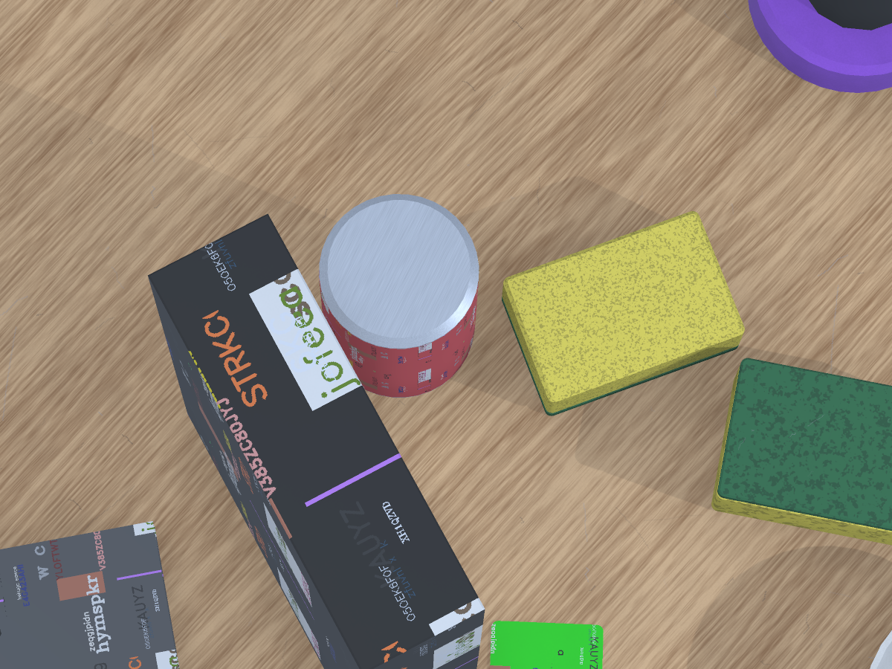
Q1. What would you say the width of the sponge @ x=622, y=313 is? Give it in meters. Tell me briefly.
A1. The sponge @ x=622, y=313 is approximately 0.07m in width.

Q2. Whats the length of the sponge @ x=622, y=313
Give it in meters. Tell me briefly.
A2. Along its longest axis, the sponge @ x=622, y=313 measures 0.10m.

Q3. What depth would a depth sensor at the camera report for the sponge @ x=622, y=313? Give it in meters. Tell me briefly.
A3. The z-distance from the camera to the sponge @ x=622, y=313 is 1.64m.

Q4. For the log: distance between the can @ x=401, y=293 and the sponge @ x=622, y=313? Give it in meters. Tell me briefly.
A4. The direct distance between the can @ x=401, y=293 and the sponge @ x=622, y=313 works out to 0.13m.

